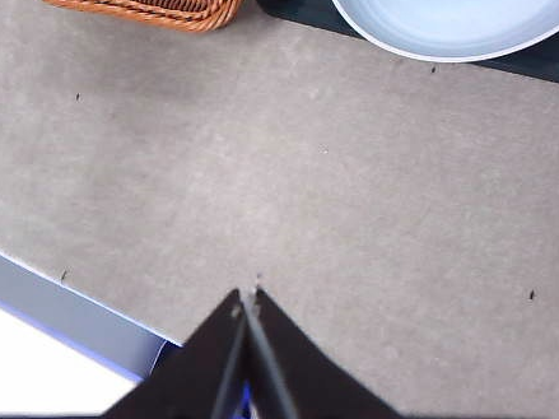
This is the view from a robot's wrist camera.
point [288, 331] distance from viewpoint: 10.7 centimeters
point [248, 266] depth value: 42.5 centimeters
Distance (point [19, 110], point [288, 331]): 49.0 centimeters
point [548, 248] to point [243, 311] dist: 31.1 centimeters
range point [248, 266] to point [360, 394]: 34.1 centimeters
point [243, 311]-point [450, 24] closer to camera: point [243, 311]
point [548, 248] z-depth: 37.2 centimeters
